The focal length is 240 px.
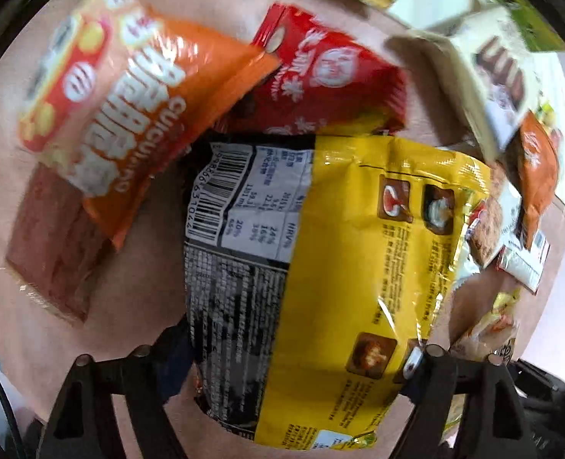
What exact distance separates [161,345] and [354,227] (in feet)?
0.26

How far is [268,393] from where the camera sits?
69 mm

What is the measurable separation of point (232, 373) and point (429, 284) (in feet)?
0.24

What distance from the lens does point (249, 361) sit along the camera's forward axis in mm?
71

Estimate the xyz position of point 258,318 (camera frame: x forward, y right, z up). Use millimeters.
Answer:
(70, -8, -28)

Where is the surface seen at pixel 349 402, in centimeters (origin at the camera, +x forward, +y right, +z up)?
(6.0, 2.2, -5.7)

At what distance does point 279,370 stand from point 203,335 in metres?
0.03

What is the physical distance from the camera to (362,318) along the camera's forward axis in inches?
2.44

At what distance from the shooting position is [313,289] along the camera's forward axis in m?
0.07

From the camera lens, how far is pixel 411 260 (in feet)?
0.21

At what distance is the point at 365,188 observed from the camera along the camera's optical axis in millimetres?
71

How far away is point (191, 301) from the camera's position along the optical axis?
0.245 feet

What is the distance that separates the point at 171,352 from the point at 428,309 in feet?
0.29

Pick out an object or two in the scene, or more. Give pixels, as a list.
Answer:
- brown mat (140,284)
- orange snack bag (125,112)
- red packet (323,81)
- dark red flat pack (52,242)

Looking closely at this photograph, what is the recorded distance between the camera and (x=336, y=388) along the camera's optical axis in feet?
0.20
